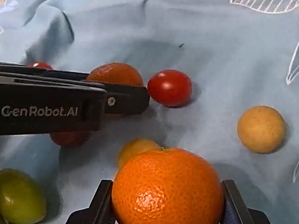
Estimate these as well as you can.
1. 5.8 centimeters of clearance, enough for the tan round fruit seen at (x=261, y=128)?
Yes.
